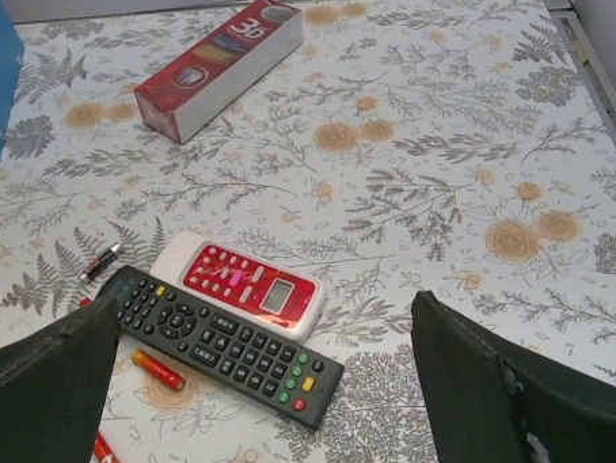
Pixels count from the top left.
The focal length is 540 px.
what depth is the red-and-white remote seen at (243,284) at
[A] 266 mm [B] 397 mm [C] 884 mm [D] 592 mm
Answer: B
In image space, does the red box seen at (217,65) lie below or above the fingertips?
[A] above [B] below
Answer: A
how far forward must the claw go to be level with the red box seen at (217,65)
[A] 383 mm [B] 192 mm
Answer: A
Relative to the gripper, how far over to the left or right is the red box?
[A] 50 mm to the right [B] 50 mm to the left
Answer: B
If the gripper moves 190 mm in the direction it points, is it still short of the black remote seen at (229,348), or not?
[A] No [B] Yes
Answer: A
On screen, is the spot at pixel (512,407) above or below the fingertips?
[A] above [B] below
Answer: B
